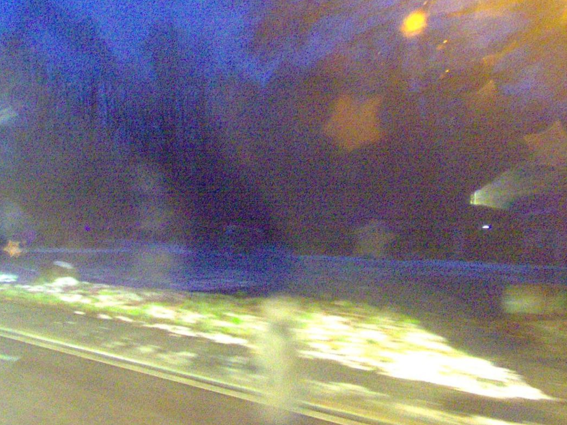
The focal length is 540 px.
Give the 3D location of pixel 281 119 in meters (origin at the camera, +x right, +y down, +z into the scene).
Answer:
(-0.35, -8.76, 53.78)

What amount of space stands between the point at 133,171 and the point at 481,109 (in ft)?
185

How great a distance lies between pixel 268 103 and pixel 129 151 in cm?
1791

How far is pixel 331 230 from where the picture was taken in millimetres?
59084

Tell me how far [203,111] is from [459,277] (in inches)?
1537

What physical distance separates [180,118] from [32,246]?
22.2m

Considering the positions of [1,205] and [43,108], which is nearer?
[1,205]

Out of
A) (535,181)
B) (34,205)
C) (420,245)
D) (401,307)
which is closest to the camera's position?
(401,307)

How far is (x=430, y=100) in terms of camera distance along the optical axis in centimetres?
1296

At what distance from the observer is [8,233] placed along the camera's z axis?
37461mm

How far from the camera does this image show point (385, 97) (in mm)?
12758

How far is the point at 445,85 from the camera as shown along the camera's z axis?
11.8 meters

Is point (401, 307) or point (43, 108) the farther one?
point (43, 108)

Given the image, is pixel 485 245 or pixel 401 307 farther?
pixel 485 245

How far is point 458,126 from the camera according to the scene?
42.0 ft

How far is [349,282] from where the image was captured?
1652 cm

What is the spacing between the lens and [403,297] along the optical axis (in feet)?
43.3

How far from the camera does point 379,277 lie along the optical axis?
60.0 ft

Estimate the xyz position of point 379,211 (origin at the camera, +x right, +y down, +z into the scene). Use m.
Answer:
(7.72, -0.05, 47.22)

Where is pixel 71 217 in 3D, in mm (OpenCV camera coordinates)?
(-15539, 352, 37911)

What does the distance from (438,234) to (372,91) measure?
129 feet

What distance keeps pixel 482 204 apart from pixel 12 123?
50568 millimetres

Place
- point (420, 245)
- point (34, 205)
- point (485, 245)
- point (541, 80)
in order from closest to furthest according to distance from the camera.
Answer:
point (541, 80), point (420, 245), point (485, 245), point (34, 205)
